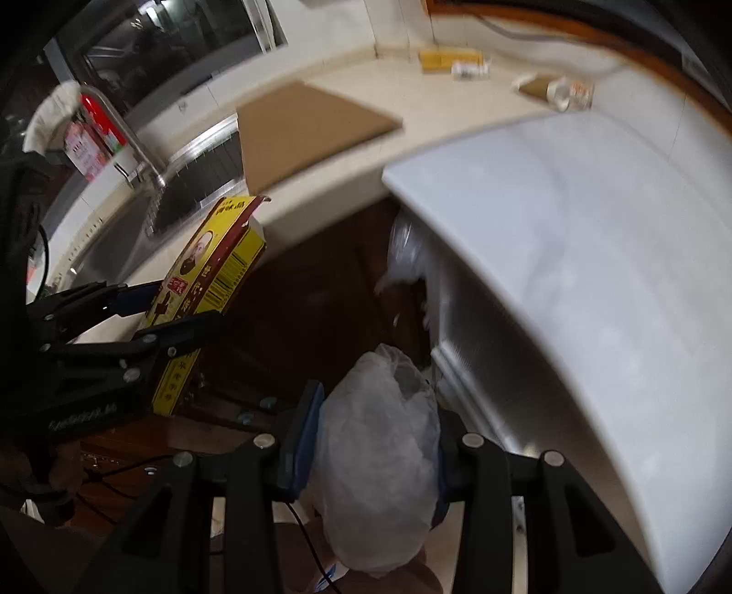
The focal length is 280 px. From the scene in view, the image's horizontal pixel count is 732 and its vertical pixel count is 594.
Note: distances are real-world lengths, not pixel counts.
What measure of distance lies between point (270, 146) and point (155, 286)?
236 millimetres

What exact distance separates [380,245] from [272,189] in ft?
0.452

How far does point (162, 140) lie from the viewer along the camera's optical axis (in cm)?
45.9

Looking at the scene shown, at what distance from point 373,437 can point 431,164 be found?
21.6 centimetres

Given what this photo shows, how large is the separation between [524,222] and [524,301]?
0.213ft

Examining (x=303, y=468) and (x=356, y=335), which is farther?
(x=356, y=335)

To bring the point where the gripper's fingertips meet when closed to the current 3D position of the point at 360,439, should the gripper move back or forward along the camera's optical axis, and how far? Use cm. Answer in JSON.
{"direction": "back", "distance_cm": 4.0}

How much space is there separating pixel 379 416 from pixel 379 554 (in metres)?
0.056

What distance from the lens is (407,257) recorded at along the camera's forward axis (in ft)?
1.040

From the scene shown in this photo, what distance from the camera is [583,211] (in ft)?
0.522

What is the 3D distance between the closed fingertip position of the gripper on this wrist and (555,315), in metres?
0.110

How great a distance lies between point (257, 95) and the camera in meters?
0.500

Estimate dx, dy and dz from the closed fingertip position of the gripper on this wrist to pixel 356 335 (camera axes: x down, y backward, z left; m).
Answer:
(-0.002, -0.328, 0.018)

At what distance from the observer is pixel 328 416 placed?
0.326ft

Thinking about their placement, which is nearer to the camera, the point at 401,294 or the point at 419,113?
the point at 419,113

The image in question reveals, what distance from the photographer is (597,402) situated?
0.339 ft

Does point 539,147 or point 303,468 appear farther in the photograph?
point 539,147

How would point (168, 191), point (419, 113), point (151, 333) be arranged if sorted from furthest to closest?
point (168, 191) → point (419, 113) → point (151, 333)

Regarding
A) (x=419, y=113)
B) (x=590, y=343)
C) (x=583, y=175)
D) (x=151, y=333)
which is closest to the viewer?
(x=151, y=333)

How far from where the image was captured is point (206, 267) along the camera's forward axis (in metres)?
0.120

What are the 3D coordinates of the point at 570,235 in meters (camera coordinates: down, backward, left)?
(-0.055, -0.152, -0.142)

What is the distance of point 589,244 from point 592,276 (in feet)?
0.095

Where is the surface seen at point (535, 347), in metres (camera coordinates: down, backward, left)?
(0.018, -0.132, -0.091)

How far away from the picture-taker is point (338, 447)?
0.089m

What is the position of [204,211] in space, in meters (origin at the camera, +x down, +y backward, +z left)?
(-0.109, -0.248, 0.172)

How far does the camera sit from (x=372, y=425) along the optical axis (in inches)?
3.60

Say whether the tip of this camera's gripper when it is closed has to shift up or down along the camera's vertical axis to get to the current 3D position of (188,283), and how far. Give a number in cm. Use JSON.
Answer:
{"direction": "up", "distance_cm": 5.2}
